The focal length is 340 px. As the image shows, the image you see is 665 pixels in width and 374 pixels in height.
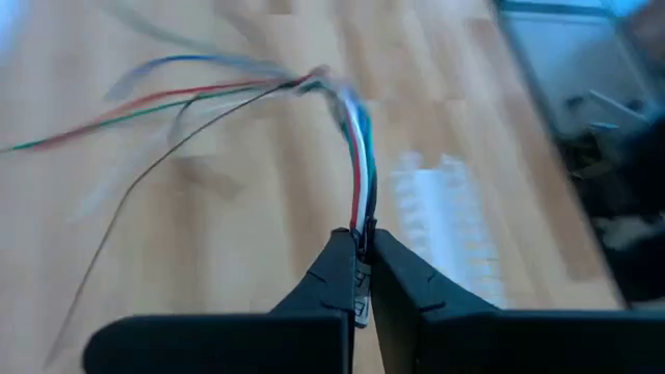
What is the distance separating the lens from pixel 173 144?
28.0 cm

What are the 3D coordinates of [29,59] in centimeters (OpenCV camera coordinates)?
(-25.0, -10.7, 27.3)

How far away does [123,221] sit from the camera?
25.1 cm

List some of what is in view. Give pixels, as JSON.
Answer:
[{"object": "cables", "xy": [355, 203]}]

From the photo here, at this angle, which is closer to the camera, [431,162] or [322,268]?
[322,268]

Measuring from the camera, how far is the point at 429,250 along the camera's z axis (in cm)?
30.7

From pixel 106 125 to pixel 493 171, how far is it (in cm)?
36.6

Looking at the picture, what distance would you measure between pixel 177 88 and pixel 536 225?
1.234ft

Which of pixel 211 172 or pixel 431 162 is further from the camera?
pixel 431 162

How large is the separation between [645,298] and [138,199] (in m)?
0.498

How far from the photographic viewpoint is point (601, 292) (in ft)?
1.114

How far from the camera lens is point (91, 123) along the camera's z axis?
0.882 feet

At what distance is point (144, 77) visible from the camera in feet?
0.962

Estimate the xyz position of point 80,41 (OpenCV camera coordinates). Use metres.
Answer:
(-0.221, -0.130, 0.289)

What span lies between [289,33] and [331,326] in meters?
0.365

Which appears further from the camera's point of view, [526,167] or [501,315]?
[526,167]

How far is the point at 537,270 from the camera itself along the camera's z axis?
32.9 centimetres

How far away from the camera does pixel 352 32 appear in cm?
37.2
